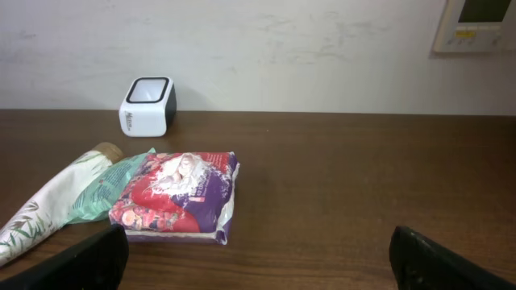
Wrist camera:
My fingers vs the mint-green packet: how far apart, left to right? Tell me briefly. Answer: My estimate is 0.185 m to the left.
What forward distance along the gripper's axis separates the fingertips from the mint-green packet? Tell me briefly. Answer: 0.171 m forward.
